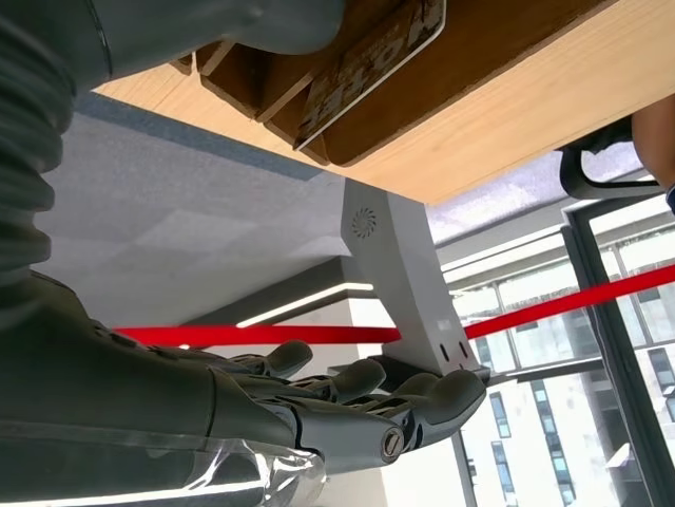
Q1. Tell me which of the point at column 237, row 265 and the point at column 357, row 336 is more distant from the lens. Reply in plain English.
A1. It's the point at column 237, row 265.

Q2. Tell me which of the point at column 140, row 217 and the point at column 527, row 451 is more distant from the lens. Reply in plain English.
A2. It's the point at column 527, row 451.

Q3. Tell me which of the point at column 599, row 106 and the point at column 398, row 250 is more distant from the lens. Reply in plain English.
A3. It's the point at column 398, row 250.

Q4. If you measured straight from the point at column 398, row 250 to the point at column 237, row 265 with a ruler, what would you get? Use meters. Reply in plain English.
A4. I'd say 2.33 metres.

Q5. Camera-to-point at column 150, row 286 range? Use meters. Reply in plain English.
A5. Its depth is about 3.60 metres.

Q6. In three-dimensional space, how far apart are the point at column 150, row 286 and the point at column 357, row 336? Use meters. Reply in plain English.
A6. About 2.73 metres, straight-line.

Q7. What is the Euclidean distance between the point at column 527, row 451 and the point at column 140, row 217? Use meters. Reply in plain English.
A7. Approximately 3.96 metres.

